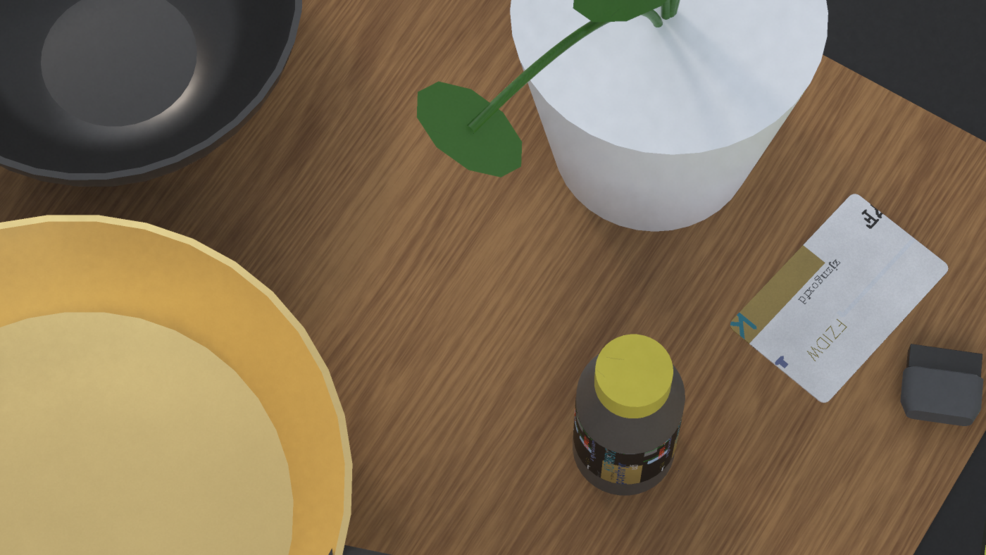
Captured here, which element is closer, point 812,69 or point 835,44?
point 812,69

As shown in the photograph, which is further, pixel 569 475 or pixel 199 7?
pixel 199 7

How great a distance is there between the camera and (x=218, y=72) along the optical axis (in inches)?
41.29

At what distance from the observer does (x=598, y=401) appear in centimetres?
91.3

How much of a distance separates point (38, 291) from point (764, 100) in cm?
31.9

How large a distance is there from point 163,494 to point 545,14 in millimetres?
253

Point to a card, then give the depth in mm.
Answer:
(839, 298), 1009 mm

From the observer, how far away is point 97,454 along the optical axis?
3.215ft

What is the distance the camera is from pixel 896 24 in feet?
3.498

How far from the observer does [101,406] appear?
3.243 ft

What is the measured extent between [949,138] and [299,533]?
13.26 inches

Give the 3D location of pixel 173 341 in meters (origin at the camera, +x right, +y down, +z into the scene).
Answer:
(-0.136, 0.027, 1.000)

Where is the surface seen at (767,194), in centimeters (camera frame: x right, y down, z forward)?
(12.0, -3.6, 103.0)

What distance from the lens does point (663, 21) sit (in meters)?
0.934

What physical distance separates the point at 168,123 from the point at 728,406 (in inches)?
10.90

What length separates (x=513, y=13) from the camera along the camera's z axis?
3.071ft

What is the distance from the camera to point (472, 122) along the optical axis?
2.747 feet

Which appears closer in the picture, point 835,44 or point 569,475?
point 569,475
